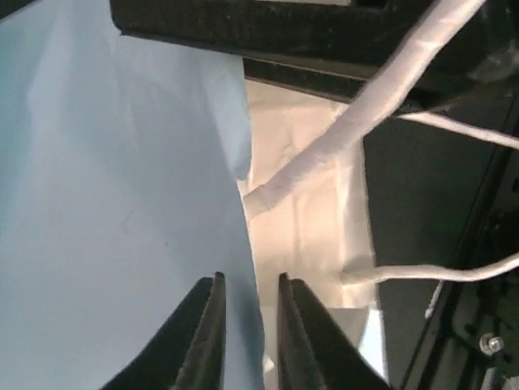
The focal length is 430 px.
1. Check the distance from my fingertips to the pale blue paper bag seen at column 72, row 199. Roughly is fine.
21 centimeters.
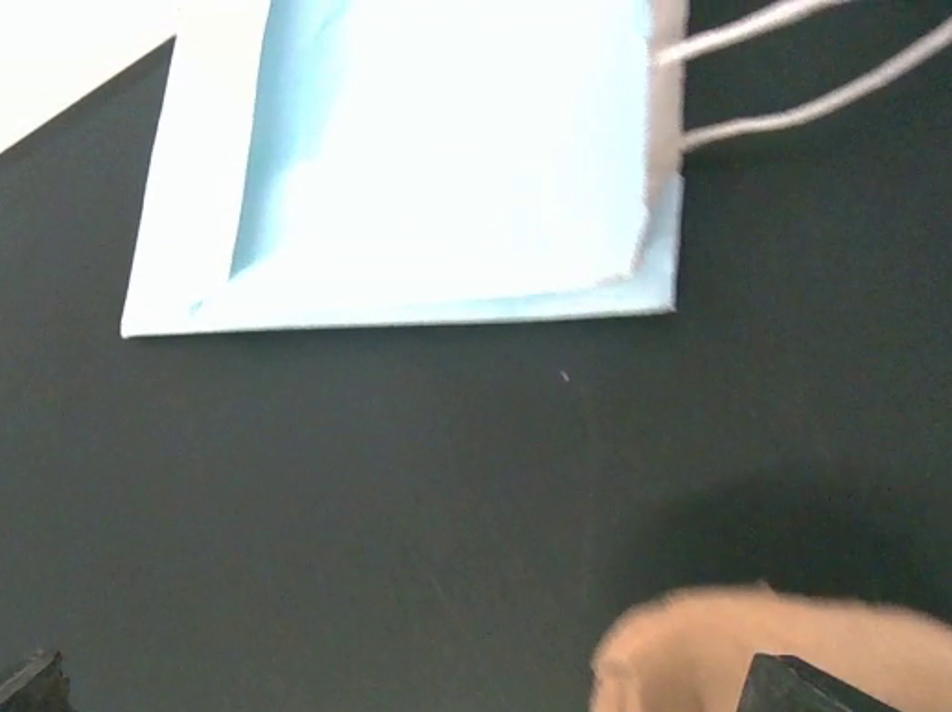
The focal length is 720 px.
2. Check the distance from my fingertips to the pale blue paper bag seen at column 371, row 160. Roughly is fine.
25 centimeters.
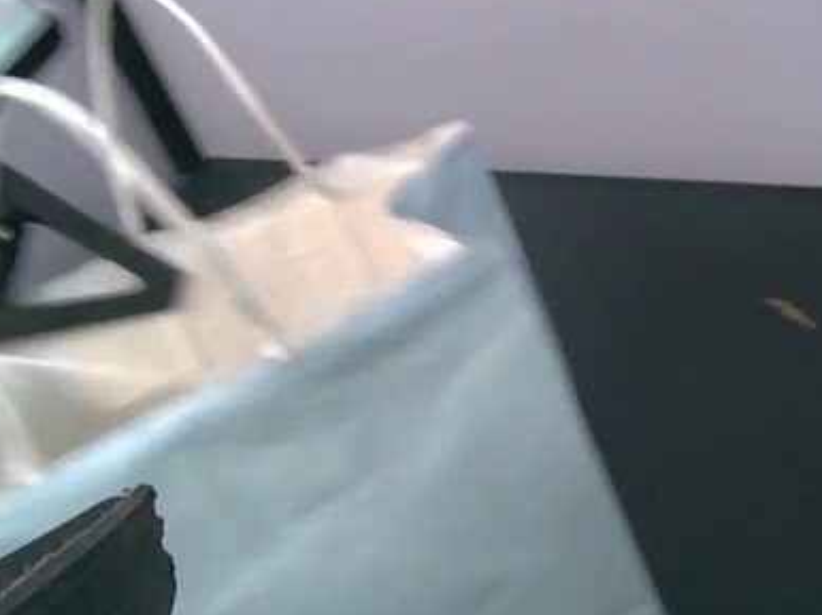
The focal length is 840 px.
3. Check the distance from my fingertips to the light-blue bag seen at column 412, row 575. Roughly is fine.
20 centimeters.
